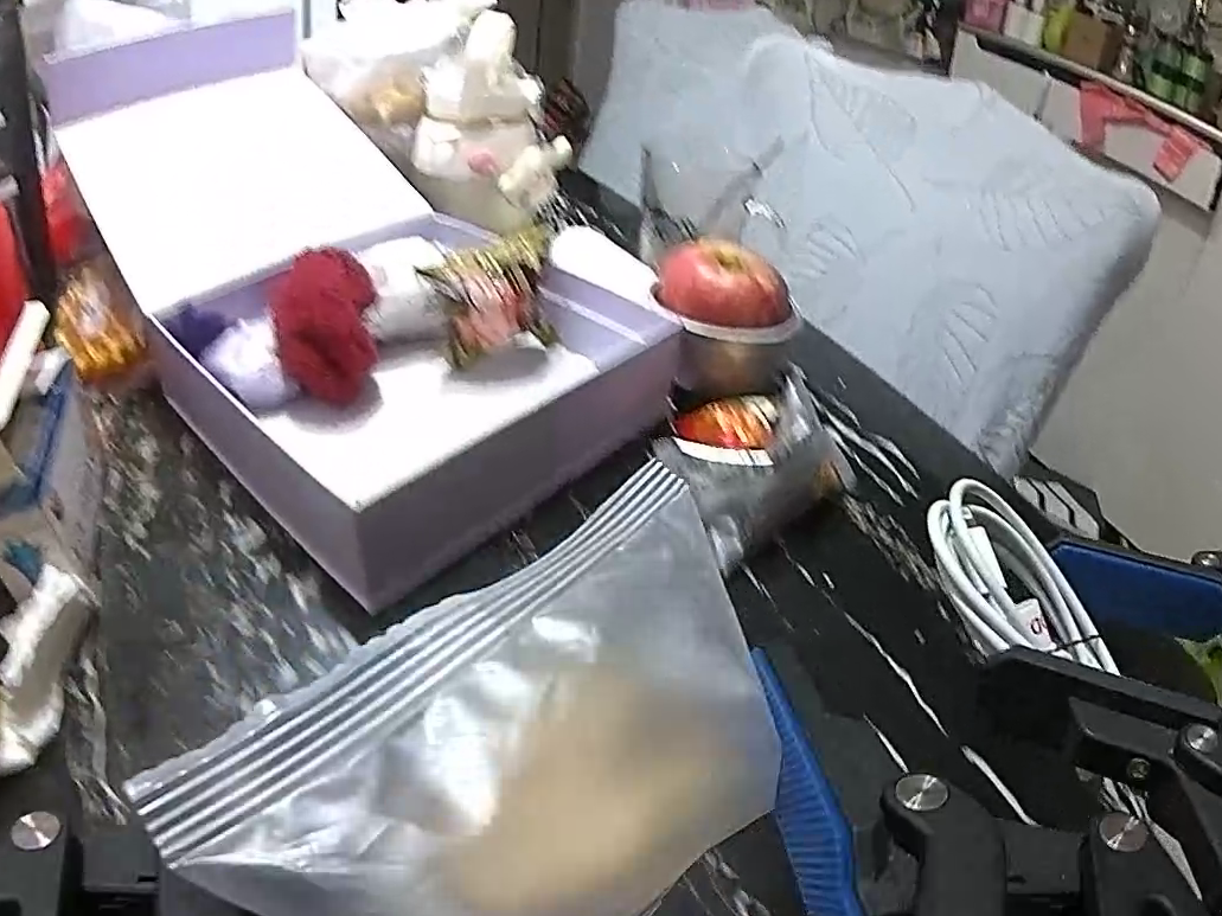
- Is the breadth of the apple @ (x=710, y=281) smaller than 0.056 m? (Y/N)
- N
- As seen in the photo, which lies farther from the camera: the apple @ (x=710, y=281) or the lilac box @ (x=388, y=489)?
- the apple
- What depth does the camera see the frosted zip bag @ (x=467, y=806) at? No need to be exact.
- around 3 in
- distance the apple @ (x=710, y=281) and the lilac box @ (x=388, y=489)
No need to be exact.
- around 9 in
